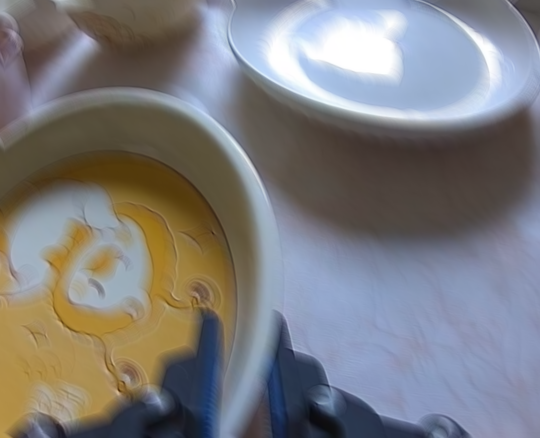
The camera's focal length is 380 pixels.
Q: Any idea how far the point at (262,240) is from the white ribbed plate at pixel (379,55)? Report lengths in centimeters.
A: 15.2
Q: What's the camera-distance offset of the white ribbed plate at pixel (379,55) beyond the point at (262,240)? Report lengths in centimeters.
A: 9.2
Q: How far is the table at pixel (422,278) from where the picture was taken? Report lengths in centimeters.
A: 13.7
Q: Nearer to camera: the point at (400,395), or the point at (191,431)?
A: point at (191,431)
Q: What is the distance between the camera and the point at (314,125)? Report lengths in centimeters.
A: 18.1
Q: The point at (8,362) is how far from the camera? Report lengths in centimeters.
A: 12.5
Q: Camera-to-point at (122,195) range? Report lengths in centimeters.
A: 15.8
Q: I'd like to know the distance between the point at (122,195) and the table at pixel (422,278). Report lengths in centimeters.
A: 12.9
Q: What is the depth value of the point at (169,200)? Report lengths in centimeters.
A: 15.3
